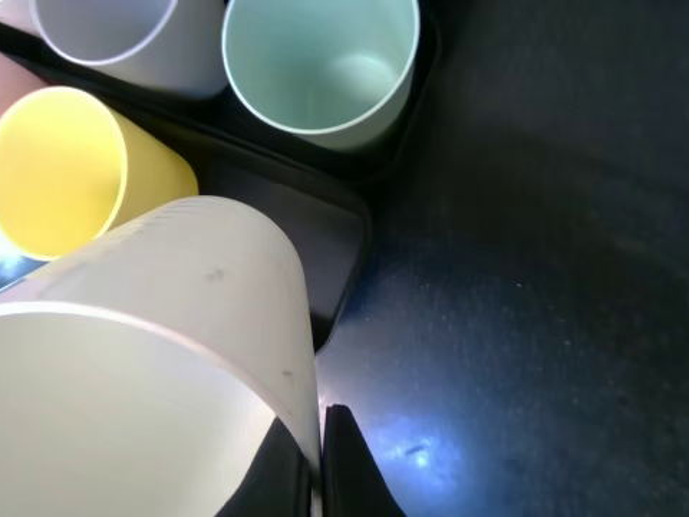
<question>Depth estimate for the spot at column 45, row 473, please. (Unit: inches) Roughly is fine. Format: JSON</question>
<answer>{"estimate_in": 4}</answer>
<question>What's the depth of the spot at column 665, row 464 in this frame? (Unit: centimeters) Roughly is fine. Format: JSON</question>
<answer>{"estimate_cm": 23}</answer>
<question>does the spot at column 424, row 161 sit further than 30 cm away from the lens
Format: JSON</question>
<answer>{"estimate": false}</answer>
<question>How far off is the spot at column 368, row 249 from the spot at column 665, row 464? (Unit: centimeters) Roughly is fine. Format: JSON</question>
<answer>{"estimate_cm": 17}</answer>
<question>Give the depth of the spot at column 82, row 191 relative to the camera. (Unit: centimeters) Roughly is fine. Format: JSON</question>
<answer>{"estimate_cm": 23}</answer>
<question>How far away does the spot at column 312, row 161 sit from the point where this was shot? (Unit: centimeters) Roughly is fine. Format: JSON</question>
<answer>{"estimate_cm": 25}</answer>
